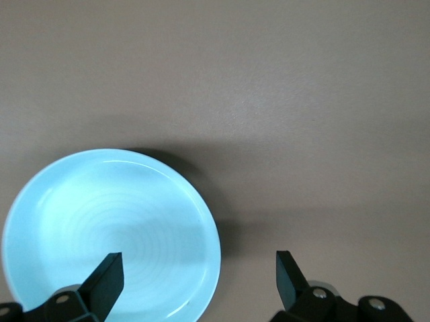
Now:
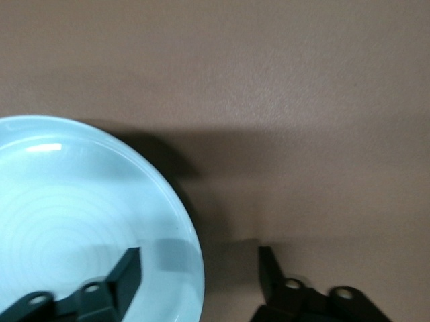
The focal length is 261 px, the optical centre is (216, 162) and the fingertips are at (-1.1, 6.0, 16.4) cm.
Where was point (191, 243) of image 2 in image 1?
[209, 226]
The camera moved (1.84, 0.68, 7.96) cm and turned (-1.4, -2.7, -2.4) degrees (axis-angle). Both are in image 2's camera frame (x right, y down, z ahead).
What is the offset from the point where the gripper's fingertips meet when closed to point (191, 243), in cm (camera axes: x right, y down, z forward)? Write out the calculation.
Same point in image 1: (209, 226)
Lens distortion: small
Corrected for the turn = (209, 226) rotated by (1.4, 2.7, 2.4) degrees = (219, 219)
Shift in x = 219 − 191 = 28 px
Pixels from centre = 219 − 216 = 3 px
Depth = (focal length × move right − pixels from centre × move ahead) ÷ shift = (261 × 1.84 − 3 × 7.96) ÷ 28 = (480.24 − 23.88) ÷ 28 = 456.36 ÷ 28 = 16.3 cm
Right of the camera = (x − centre x) × depth ÷ focal length = (191 − 216) × 16.3 ÷ 261 = -1.6 cm
Down from the camera = (y − centre y) × depth ÷ focal length = (243 − 162) × 16.3 ÷ 261 = 5.1 cm
From the fingertips = (right, down, depth) − fingertips = (-1.6, 5.1, 16.3) − (-1.1, 6.0, 16.4) = (-0.5, -0.9, -0.1) cm
Would closing now pinch that exact spot? yes
